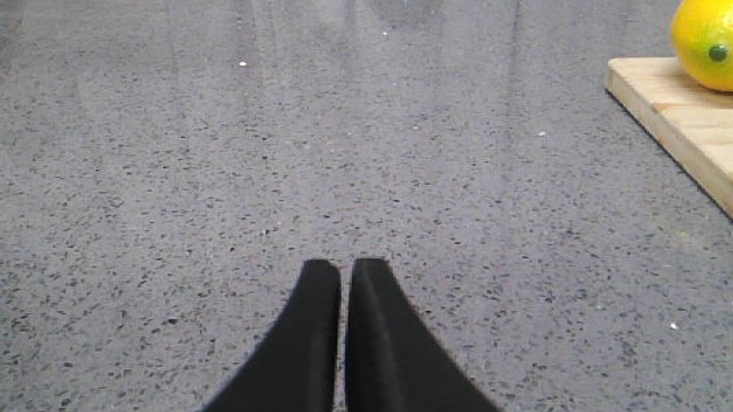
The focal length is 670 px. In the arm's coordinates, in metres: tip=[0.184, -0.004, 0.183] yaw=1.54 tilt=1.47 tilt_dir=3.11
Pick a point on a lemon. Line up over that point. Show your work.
Lemon: at (730, 29)
Spot straight below the gripper: below the picture
Gap right in the picture ~ 0.191 m
Gap up in the picture ~ 0.224 m
Picture right, in the arm's axes = (cos(yaw), sin(yaw)) = (cos(1.54), sin(1.54)) = (0.031, 1.000)
Picture up, in the arm's axes = (-sin(yaw), cos(yaw)) = (-1.000, 0.031)
Move = gap right * picture right + gap up * picture up = 0.191 * (0.031, 1.000) + 0.224 * (-1.000, 0.031) = (-0.218, 0.198) m
Goal = tip + move = (0.184, -0.004) + (-0.218, 0.198) = (-0.034, 0.194) m
Length of the move = sqrt((-0.218)**2 + 0.198**2) = 0.294 m
Lined up already (within 0.02 m)? 0.294 >= 0.02, so no
